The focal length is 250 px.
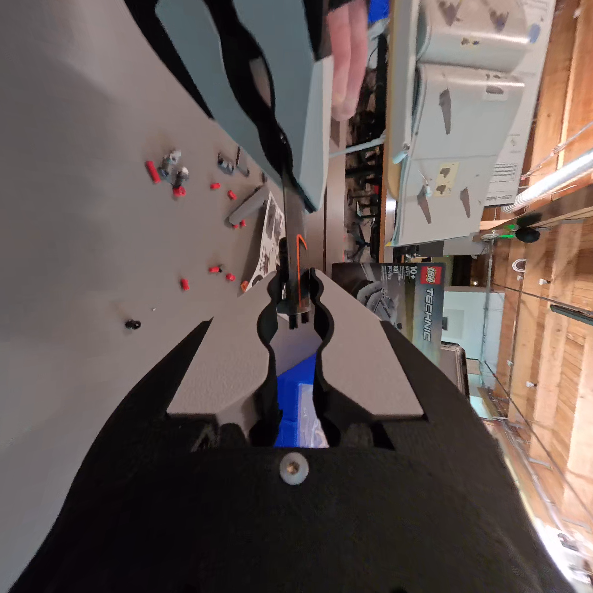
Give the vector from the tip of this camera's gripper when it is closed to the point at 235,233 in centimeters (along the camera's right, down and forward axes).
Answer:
(-7.5, -6.1, 15.1)

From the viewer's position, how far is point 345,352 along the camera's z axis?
0.081 m

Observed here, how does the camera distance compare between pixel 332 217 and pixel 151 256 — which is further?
pixel 332 217

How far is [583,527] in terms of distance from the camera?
364.0 centimetres

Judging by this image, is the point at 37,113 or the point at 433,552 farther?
the point at 37,113

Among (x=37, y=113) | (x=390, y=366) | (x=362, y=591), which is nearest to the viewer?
(x=362, y=591)

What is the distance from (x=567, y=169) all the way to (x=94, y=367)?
506.0cm

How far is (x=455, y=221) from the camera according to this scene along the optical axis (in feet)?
1.513

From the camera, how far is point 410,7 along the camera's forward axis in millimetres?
310

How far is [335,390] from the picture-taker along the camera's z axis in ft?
0.227

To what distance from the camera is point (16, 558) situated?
145 millimetres

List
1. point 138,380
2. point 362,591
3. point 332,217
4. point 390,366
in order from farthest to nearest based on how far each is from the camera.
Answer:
1. point 332,217
2. point 138,380
3. point 390,366
4. point 362,591

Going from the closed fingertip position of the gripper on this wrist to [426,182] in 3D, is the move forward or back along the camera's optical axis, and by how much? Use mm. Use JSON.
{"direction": "forward", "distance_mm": 255}

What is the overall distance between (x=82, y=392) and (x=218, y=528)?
0.616 feet

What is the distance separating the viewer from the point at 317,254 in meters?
0.563

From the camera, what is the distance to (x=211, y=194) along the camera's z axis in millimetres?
264

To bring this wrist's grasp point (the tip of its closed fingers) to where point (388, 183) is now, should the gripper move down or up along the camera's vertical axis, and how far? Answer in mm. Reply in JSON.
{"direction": "up", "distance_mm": 166}

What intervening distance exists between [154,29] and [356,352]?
0.153m

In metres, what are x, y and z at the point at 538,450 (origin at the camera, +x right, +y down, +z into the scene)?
(4.676, 2.966, 4.802)

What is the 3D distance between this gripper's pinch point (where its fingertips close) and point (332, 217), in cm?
52.6

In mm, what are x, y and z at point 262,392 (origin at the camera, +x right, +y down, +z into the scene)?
(-9, 27, 69)

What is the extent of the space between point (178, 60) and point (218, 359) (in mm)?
129

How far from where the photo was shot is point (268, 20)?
86mm

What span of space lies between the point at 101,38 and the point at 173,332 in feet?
0.718

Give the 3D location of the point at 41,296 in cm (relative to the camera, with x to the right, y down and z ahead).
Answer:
(-15.3, 0.0, 14.9)

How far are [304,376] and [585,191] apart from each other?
12.455ft
